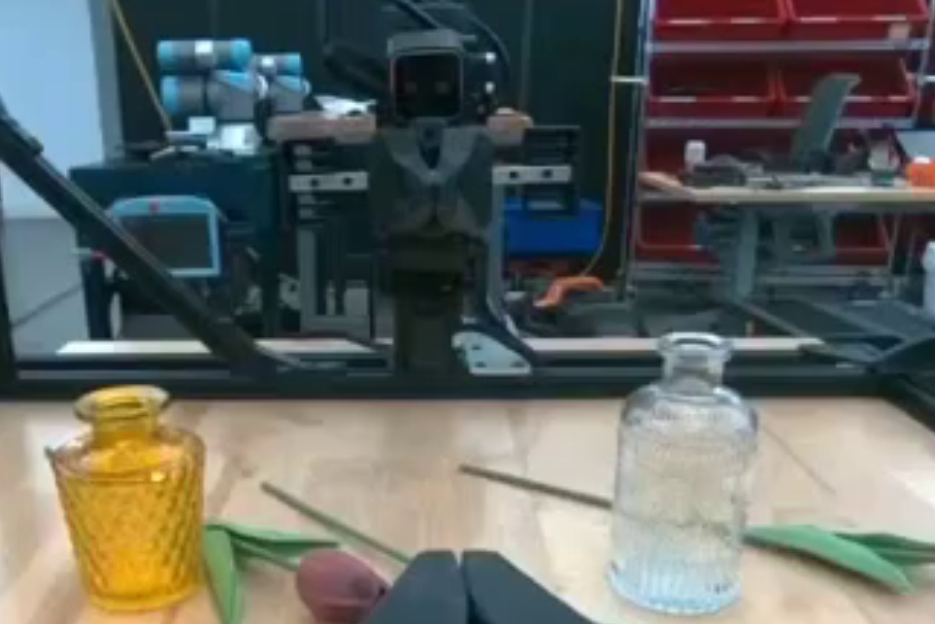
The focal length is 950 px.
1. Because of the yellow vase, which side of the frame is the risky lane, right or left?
left
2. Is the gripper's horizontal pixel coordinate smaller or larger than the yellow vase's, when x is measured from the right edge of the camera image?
smaller
